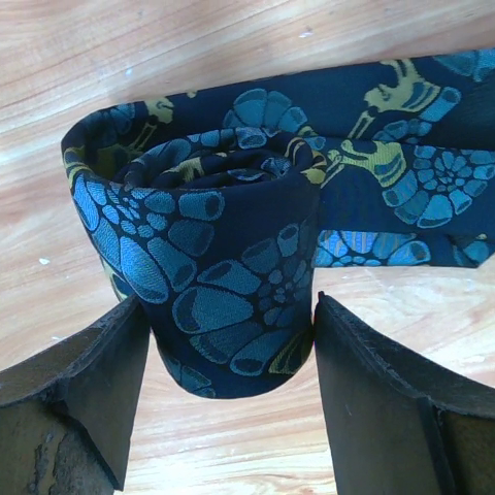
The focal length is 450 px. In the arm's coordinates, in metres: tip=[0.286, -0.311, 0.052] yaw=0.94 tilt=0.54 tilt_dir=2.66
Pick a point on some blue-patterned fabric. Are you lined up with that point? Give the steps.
Blue-patterned fabric: pixel (408, 162)
Spot straight below the gripper: (231, 303)
Gap right in the picture: about 0.057 m
Gap up in the picture: about 0.045 m
Picture right, in the arm's axes = (cos(yaw), sin(yaw)) = (cos(0.94), sin(0.94)) = (0.590, 0.808)
Picture up, in the arm's axes = (-sin(yaw), cos(yaw)) = (-0.808, 0.590)
Move = gap right * picture right + gap up * picture up = 0.057 * (0.590, 0.808) + 0.045 * (-0.808, 0.590) = (-0.003, 0.073) m
New position = tip + move = (0.286, -0.311) + (-0.003, 0.073) = (0.283, -0.238) m
Distance to move = sqrt((-0.003)^2 + 0.073^2) = 0.073 m
Lined up (within 0.02 m)? 0.073 >= 0.02, so no
